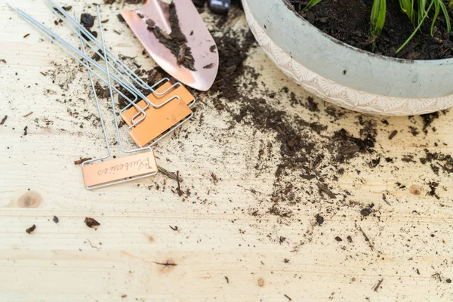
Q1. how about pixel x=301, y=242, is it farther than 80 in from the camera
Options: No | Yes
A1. No

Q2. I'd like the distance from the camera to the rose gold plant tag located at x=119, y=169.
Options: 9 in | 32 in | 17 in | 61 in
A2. 32 in

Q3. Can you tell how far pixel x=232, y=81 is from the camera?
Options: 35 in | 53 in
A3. 35 in

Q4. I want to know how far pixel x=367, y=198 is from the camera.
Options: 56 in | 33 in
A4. 33 in

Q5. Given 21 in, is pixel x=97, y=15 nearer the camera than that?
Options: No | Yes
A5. No

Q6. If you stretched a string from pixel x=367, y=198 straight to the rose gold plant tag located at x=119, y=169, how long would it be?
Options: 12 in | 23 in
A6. 12 in

